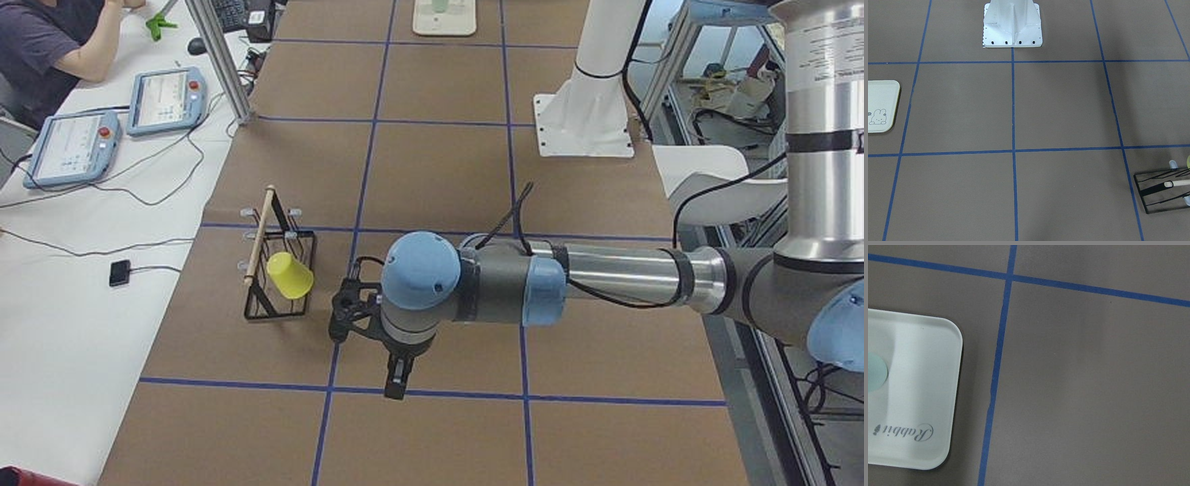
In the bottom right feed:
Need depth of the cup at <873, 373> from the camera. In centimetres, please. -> It's about 35 centimetres away.
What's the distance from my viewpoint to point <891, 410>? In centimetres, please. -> Depth: 35 centimetres.
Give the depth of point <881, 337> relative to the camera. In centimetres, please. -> I'd estimate 35 centimetres.
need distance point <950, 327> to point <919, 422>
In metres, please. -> About 0.15 metres, straight-line.
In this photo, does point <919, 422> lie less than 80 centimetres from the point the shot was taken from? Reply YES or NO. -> YES.
